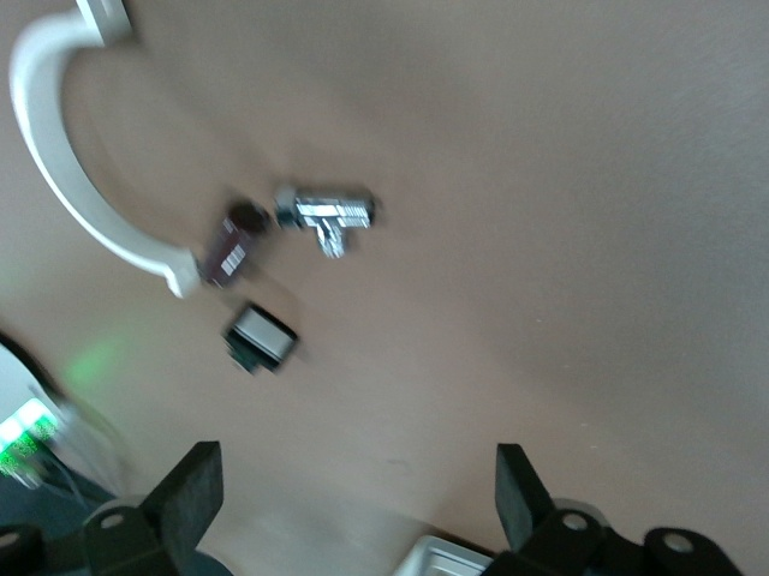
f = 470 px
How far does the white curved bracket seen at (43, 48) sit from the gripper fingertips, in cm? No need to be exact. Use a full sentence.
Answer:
Measured at the fingertips, my distance to the white curved bracket seen at (43, 48) is 29 cm.
